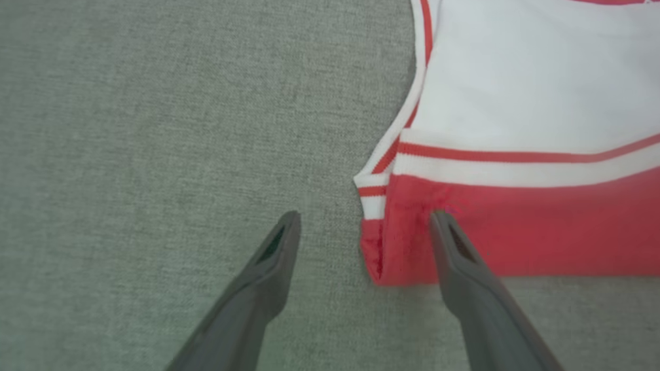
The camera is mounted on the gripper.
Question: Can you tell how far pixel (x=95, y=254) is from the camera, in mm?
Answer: I'd say 117 mm.

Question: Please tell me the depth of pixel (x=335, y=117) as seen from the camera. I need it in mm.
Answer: About 136 mm.

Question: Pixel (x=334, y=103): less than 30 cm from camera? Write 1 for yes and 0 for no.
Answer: 1

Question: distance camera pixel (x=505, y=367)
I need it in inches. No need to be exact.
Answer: 2 in.

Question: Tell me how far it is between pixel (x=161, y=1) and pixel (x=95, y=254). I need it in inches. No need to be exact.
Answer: About 5 in.

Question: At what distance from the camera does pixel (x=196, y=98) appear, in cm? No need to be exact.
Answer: 14 cm from the camera.

